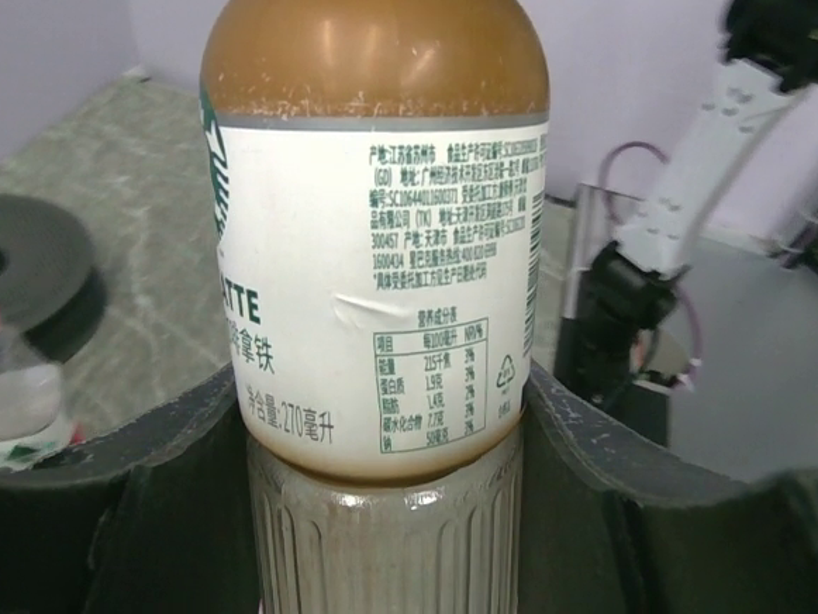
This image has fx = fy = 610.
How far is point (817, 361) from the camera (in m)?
0.731
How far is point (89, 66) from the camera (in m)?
0.845
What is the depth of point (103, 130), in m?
0.812
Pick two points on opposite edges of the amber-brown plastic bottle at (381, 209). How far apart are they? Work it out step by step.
Real size ≈ 4.6 cm
Edge pixels: (216, 209), (539, 209)
Size in the image = 539 - 216 = 323 px
